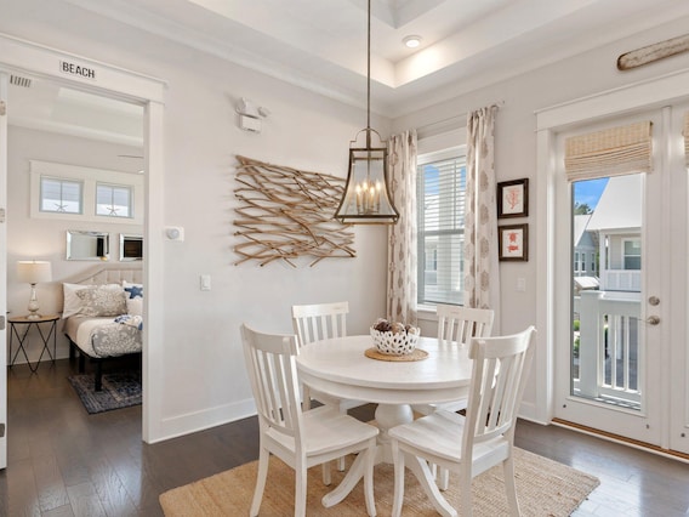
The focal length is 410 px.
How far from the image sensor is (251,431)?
3.17 meters

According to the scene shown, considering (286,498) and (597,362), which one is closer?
(286,498)

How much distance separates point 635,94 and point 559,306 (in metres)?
1.59

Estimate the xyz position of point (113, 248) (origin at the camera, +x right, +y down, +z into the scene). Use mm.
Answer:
(-3242, -146, 5948)

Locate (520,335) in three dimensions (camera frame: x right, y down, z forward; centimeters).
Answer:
(75, 33, 174)

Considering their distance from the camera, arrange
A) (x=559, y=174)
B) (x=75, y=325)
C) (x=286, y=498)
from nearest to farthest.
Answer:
(x=286, y=498)
(x=559, y=174)
(x=75, y=325)

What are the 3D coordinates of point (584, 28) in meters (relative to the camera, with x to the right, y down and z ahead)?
(1.68, -1.61, 2.84)

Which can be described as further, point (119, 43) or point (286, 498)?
point (119, 43)

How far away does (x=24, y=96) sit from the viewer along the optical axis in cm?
443

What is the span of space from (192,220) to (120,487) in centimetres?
175

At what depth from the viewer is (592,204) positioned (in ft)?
10.1

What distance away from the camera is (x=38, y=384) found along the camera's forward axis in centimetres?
439

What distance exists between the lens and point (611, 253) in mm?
2980

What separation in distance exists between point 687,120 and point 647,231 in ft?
2.40

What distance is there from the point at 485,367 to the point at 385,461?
1.18m

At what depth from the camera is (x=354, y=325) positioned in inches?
166

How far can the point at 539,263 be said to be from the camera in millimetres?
3228

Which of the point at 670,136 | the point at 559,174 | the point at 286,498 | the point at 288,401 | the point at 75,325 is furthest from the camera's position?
the point at 75,325

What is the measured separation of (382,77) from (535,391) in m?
3.04

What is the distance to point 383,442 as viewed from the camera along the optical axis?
2468mm

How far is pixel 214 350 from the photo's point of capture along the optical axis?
328cm

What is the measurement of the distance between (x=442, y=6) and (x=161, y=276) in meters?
2.82
